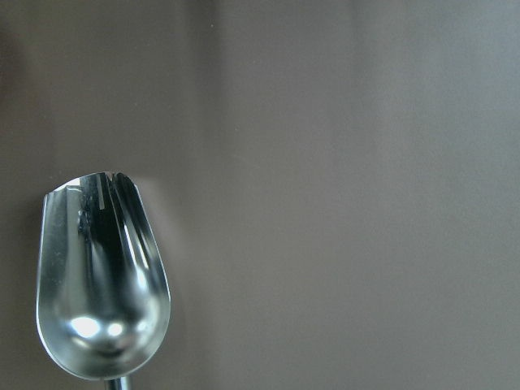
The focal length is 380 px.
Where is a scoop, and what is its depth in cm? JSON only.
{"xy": [101, 285], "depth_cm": 27.7}
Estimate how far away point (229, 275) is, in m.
0.303
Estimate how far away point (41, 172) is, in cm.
29.3
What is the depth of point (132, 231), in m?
0.279
